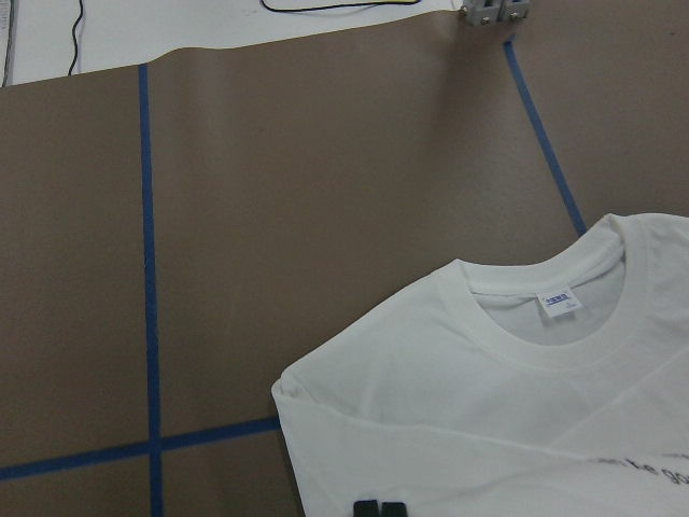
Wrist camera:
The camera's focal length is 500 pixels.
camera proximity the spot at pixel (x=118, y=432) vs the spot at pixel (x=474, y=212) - The spot at pixel (x=118, y=432)
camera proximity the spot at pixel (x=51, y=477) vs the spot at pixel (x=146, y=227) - The spot at pixel (x=51, y=477)
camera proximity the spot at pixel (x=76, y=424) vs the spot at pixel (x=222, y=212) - The spot at pixel (x=76, y=424)
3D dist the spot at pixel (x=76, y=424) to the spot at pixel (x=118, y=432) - 3.7 centimetres
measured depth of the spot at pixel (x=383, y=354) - 42.1 centimetres
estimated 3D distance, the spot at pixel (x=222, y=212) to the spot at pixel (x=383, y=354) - 20.5 centimetres
